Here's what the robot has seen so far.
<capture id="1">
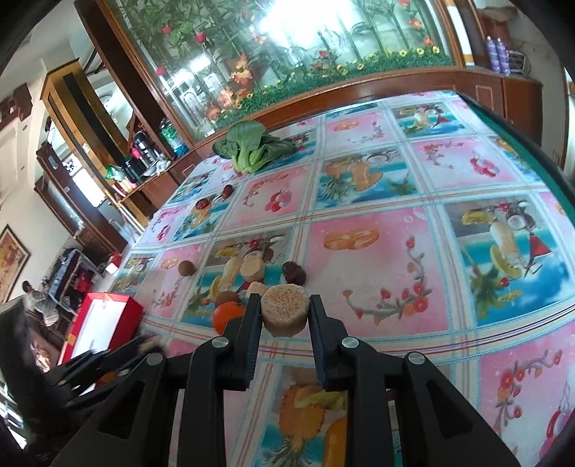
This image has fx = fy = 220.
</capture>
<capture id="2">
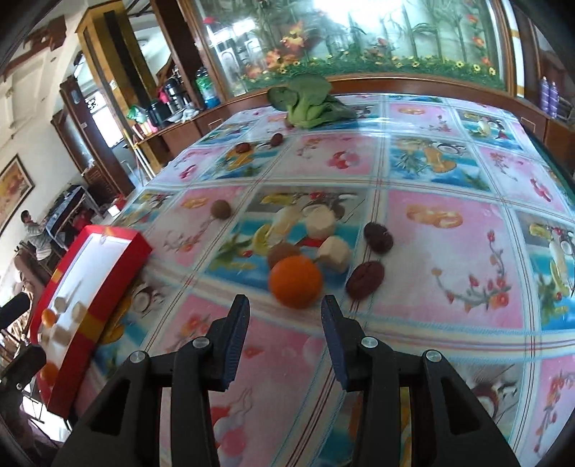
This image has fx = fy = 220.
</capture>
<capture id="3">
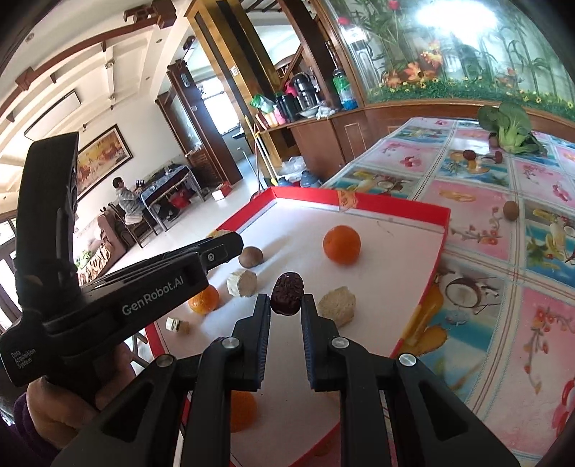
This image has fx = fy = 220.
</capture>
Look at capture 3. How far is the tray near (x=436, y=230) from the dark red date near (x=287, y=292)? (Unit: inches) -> The straight-line distance between the tray near (x=436, y=230) and the dark red date near (x=287, y=292) is 6.3 in.
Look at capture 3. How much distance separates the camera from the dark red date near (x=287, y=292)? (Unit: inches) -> Looking through the camera, the dark red date near (x=287, y=292) is about 4.6 in away.
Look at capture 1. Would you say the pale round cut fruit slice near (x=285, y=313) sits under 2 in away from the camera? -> nope
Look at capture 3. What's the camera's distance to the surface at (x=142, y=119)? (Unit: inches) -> The distance between the camera and the surface at (x=142, y=119) comes out to 135.7 in.
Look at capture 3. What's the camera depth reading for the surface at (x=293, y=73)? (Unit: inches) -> The camera sees the surface at (x=293, y=73) at a depth of 60.9 in.
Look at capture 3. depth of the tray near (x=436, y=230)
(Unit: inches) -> The image puts the tray near (x=436, y=230) at a depth of 6.9 in.
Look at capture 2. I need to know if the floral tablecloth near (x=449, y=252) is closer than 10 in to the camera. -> yep
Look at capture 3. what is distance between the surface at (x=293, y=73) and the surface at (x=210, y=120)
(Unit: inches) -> Taking depth into account, the surface at (x=293, y=73) and the surface at (x=210, y=120) are 76.9 in apart.
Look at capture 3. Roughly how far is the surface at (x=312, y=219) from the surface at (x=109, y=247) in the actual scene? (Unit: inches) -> Taking depth into account, the surface at (x=312, y=219) and the surface at (x=109, y=247) are 165.7 in apart.
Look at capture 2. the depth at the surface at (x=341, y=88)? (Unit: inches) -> From where the picture was taken, the surface at (x=341, y=88) is about 35.7 in away.
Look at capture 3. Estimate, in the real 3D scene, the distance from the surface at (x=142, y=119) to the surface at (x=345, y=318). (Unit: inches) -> The Euclidean distance from the surface at (x=142, y=119) to the surface at (x=345, y=318) measures 206.9 in.
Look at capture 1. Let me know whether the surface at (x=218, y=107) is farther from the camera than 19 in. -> yep
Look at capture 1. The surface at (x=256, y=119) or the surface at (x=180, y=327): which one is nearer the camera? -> Between the surface at (x=256, y=119) and the surface at (x=180, y=327), the one more in the foreground is the surface at (x=180, y=327).
